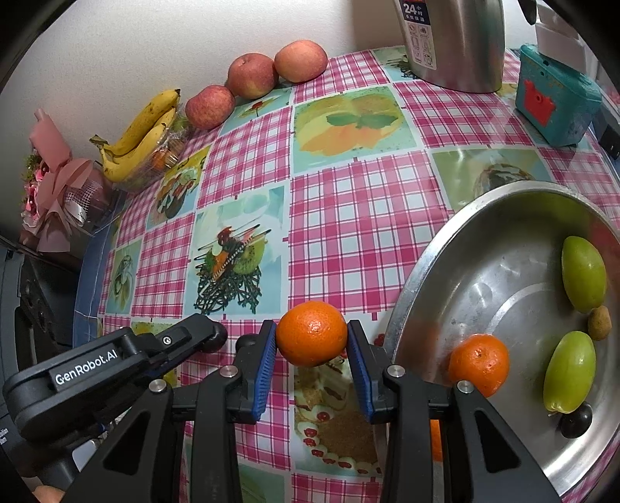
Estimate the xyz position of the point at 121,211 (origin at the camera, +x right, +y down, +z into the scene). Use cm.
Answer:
(-40.3, -11.8, 38.3)

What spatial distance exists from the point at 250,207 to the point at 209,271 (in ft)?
0.242

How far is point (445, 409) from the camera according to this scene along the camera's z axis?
0.207ft

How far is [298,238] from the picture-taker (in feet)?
0.608

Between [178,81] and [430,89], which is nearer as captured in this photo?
[430,89]

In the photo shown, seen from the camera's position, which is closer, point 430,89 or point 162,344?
point 162,344

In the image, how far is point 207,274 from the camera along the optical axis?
215 millimetres

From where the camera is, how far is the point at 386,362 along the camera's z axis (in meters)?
0.086

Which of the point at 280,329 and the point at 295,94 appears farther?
the point at 295,94

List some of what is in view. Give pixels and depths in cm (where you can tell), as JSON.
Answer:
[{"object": "teal box", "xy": [554, 104]}, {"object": "orange", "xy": [312, 338], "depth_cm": 10.5}, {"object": "small tan fruit", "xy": [599, 328]}, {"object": "steel bowl", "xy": [426, 271], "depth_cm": 11.2}, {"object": "checked counter", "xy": [329, 232], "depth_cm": 17.6}, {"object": "steel kettle", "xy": [453, 42]}]

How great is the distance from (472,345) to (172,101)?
0.471 m

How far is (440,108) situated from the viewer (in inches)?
6.69

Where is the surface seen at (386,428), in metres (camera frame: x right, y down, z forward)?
(0.039, 0.082, 0.096)

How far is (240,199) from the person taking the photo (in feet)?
0.744

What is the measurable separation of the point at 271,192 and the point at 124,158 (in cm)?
34.8

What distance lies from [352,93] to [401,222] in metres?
0.181

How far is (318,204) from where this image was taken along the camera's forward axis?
188 mm

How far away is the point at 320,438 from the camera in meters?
0.134
